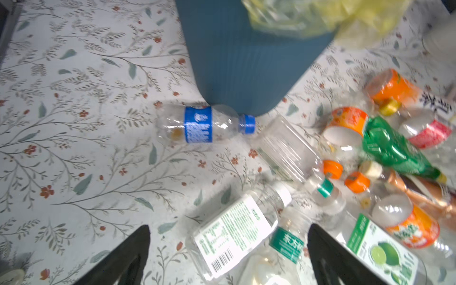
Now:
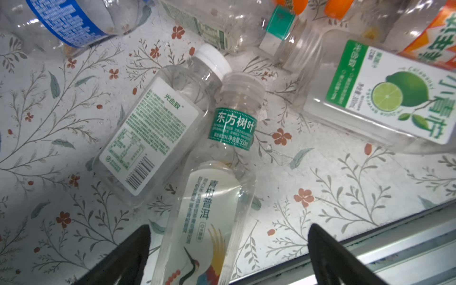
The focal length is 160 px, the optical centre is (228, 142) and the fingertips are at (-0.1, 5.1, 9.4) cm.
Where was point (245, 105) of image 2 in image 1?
[299, 232]
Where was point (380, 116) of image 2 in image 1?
[375, 267]
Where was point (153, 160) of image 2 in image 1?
[233, 253]
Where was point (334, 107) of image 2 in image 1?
[351, 251]
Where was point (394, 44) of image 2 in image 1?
[381, 220]
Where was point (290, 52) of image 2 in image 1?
[328, 204]
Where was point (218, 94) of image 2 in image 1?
[281, 215]
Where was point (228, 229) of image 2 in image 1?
out of view
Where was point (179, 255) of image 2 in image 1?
out of view
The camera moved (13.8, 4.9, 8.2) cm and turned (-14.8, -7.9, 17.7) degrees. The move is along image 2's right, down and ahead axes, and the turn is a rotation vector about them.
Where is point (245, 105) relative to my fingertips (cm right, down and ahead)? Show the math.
Match in image 1: (299, 232)
Lens distortion: small
Without the rotation = (299, 232) rotated by (14.8, 7.9, -17.7) degrees = (338, 161)
Disparity in x = 338 − 245 = 93 px
Pixels from centre = 338 − 228 = 110 px
Depth = (focal length × move right − pixels from centre × move ahead) / disparity = (160 × 13.8 − 110 × 8.2) / 93 = (2208 − 902) / 93 = 1306 / 93 = 14.0 cm
Right of the camera ≈ 1.6 cm
Down from the camera ≈ -3.1 cm
From the fingertips = (right, down, depth) − fingertips = (1.6, -3.1, 14.0) − (-0.1, 5.1, 9.4) = (1.7, -8.2, 4.6) cm
Would closing now pinch that exact spot? no
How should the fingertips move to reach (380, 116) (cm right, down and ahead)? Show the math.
Match in image 1: (375, 267)
Lens distortion: small, but non-square pixels can throw off triangulation
Estimated depth ≈ 12.8 cm
Right of the camera = (x − centre x) × depth / focal length = (380 − 228) × 12.8 / 160 = 12.2 cm
Down from the camera = (y − centre y) × depth / focal length = (116 − 142) × 12.8 / 160 = -2.1 cm
From the fingertips = (right, down, depth) − fingertips = (12.2, -2.1, 12.8) − (-0.1, 5.1, 9.4) = (12.3, -7.2, 3.4) cm
Would closing now pinch that exact spot? no
